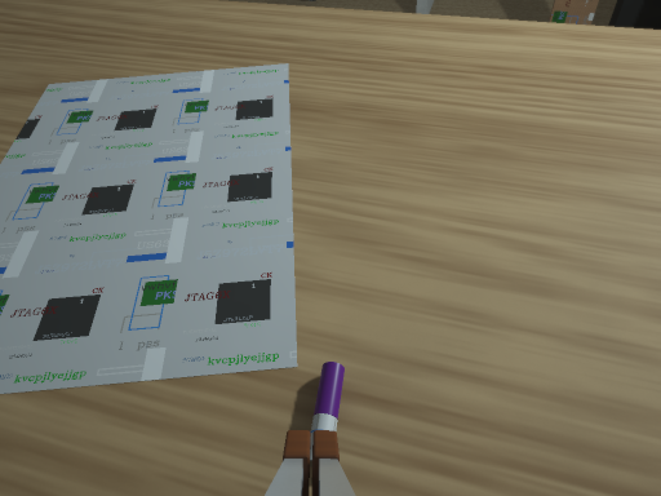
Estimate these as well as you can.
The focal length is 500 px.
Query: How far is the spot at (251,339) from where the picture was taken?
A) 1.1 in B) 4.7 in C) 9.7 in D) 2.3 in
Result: C)
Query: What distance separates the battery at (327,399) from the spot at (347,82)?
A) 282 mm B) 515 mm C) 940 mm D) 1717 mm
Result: A)
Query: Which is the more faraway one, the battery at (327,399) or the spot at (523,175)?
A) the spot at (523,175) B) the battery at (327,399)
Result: A)
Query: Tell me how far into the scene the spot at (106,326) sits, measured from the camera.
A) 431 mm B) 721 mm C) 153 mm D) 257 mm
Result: D)
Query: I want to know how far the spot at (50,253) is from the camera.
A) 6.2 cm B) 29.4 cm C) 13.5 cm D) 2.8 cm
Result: B)
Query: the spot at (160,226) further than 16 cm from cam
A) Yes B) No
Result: A)
